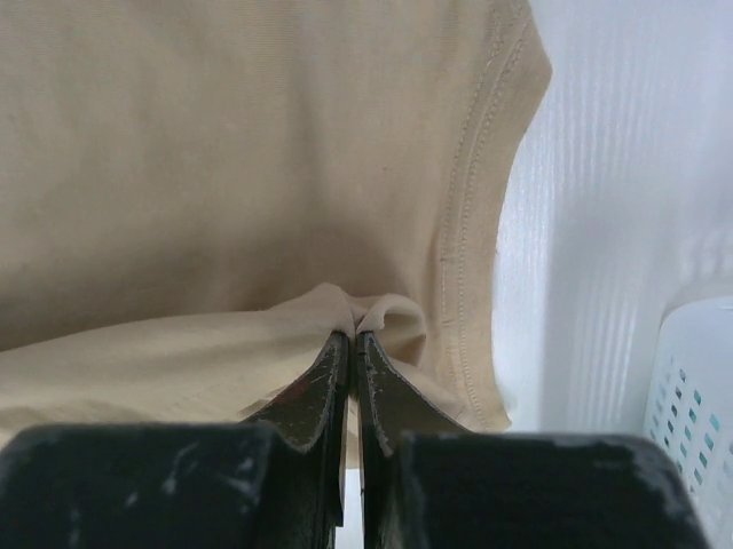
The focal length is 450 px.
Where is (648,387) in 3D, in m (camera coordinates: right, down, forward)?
(0.157, 0.061, 0.247)

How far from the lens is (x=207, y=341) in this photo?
6.71 inches

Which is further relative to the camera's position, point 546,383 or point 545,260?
point 546,383

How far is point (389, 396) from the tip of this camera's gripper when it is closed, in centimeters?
6.0

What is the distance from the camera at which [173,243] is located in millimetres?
184

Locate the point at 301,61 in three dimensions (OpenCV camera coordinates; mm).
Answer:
(-23, -79, 162)

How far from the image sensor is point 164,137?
17.0cm

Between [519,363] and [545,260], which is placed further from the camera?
[519,363]

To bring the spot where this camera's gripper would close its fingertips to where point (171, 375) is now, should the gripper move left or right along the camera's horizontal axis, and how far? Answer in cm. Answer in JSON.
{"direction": "left", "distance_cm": 7.5}

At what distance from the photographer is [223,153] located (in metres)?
0.174

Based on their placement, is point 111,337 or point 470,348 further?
point 470,348

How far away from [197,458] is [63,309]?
19.2 centimetres

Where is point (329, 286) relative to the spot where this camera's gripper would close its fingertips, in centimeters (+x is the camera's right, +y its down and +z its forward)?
(-1.2, -1.7, 4.7)

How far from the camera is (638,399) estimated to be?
250mm

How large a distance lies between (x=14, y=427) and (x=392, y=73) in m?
0.213

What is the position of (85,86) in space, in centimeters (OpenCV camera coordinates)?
(-10.1, -6.9, 16.0)

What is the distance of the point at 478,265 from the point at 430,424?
13.8cm

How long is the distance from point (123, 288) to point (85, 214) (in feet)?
0.109

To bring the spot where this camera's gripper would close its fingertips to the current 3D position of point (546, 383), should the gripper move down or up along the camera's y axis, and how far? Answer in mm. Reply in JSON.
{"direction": "down", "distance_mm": 37}

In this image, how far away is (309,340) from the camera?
159 mm

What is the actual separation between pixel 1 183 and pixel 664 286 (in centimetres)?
28.8

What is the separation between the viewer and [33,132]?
161 millimetres

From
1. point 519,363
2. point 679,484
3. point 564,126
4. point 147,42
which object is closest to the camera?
point 679,484

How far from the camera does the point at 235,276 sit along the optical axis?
0.637 feet

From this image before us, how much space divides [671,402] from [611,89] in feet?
0.516

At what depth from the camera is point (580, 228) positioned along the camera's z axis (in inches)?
7.87

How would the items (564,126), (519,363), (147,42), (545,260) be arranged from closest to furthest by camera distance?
(147,42)
(564,126)
(545,260)
(519,363)
